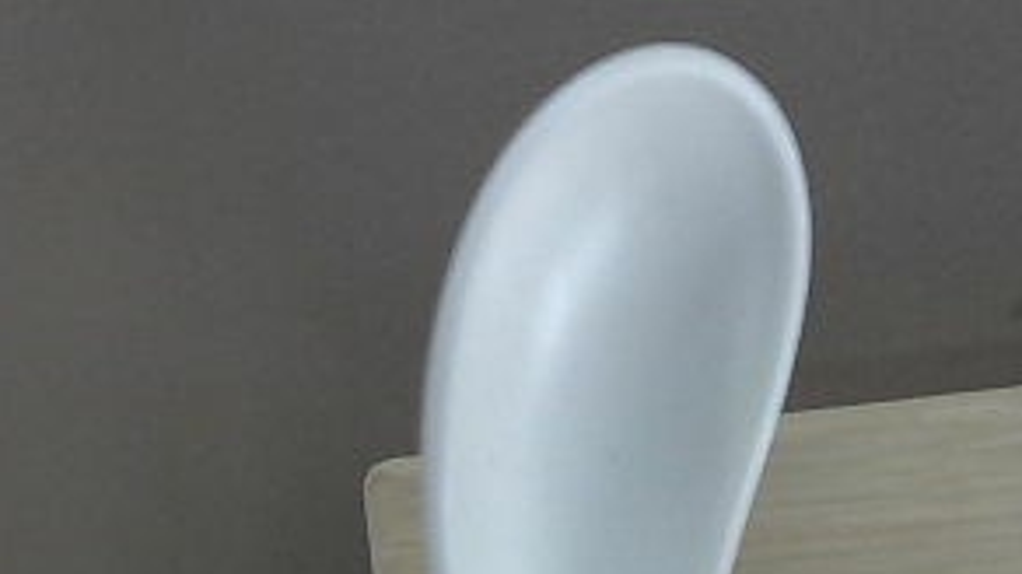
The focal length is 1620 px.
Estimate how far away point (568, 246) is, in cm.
17.0
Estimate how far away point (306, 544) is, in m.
0.310
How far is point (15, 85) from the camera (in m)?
0.329
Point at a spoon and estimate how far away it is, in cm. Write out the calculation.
Pixel: (617, 323)
Edge pixels: (429, 495), (736, 544)
Apparent span = √((736 − 429)² + (544 − 495)²) = 311 px
Actual span ≈ 3.2 cm
Depth = focal length × actual span / apparent span = 1620 × 3.2 / 311 = 16.7 cm
